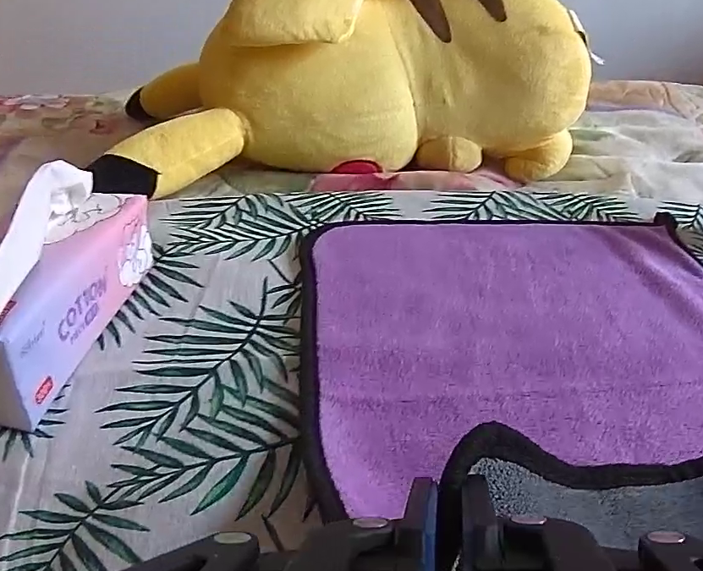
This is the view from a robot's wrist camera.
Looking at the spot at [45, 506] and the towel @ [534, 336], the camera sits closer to the spot at [45, 506].
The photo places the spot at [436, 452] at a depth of 254 mm.
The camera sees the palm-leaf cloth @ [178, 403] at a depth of 285 mm.
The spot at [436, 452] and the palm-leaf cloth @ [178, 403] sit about 122 mm from each other.
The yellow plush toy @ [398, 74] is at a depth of 551 mm.
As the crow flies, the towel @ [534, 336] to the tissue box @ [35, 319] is 250 mm.
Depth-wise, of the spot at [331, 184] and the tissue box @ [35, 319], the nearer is the tissue box @ [35, 319].
